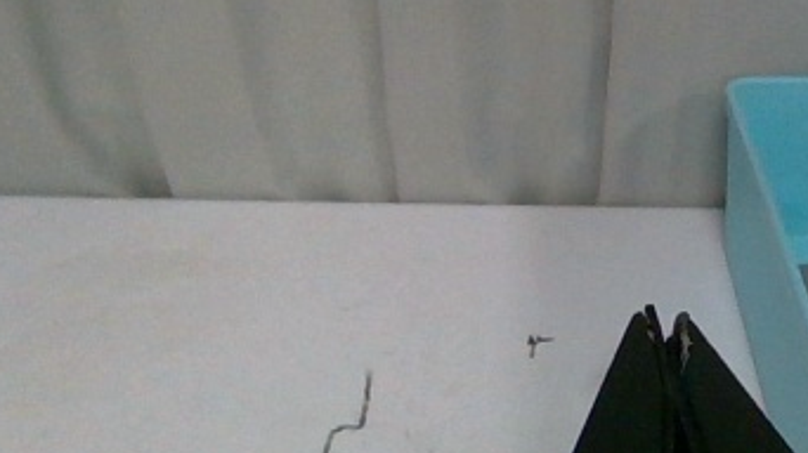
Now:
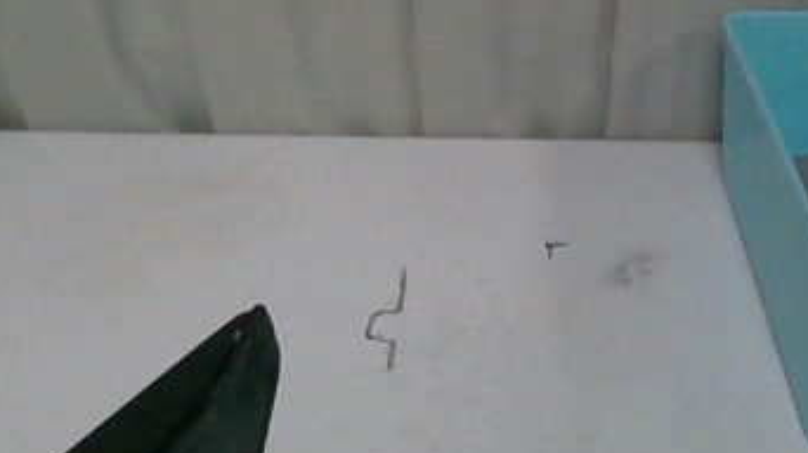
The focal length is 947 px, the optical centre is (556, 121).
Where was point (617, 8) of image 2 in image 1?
[609, 72]
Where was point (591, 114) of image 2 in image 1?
[583, 178]
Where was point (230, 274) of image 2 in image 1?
[176, 377]
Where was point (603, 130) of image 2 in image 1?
[596, 196]
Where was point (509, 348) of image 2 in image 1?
out of view
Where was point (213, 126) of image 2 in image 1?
[171, 189]
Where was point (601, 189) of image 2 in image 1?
[591, 269]
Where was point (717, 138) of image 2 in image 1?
[720, 207]
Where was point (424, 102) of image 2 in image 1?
[398, 164]
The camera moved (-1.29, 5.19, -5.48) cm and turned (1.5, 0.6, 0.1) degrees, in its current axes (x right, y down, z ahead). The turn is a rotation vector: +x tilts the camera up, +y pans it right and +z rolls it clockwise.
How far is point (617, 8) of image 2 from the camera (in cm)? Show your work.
Same point in image 1: (609, 72)
Lens distortion: small
With the camera's turn undone = (609, 72) rotated by (-1.5, -0.6, -0.1) degrees = (599, 97)
Shift in y = 97 − 8 = 89 px
Pixels from centre = 97 − 121 = -24 px
Depth = (focal length × move down − pixels from centre × move ahead) ÷ shift = (947 × 5.19 − (-24) × (-5.48)) ÷ 89 = (4914.93 − 131.52) ÷ 89 = 4783.41 ÷ 89 = 53.7 cm
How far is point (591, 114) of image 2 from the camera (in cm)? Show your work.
Same point in image 1: (583, 178)
Lens distortion: small
With the camera's turn undone = (583, 178) rotated by (-1.5, -0.6, -0.1) degrees = (573, 203)
Shift in y = 203 − 114 = 89 px
Pixels from centre = 203 − 121 = 82 px
Depth = (focal length × move down − pixels from centre × move ahead) ÷ shift = (947 × 5.19 − 82 × (-5.48)) ÷ 89 = (4914.93 − (-449.36)) ÷ 89 = 5364.29 ÷ 89 = 60.3 cm
